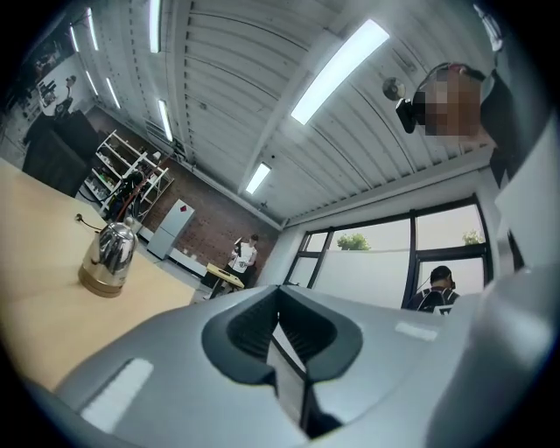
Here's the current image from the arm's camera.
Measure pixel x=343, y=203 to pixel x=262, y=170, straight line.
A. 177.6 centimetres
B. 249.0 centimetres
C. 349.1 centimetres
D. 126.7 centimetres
D
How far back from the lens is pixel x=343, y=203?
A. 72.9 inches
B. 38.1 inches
A
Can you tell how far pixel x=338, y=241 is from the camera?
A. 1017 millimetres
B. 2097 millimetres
B
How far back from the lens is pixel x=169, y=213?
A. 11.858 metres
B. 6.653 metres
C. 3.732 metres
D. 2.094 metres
D
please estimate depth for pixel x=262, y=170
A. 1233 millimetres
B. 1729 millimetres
B
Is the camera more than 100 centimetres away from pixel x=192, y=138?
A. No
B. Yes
B
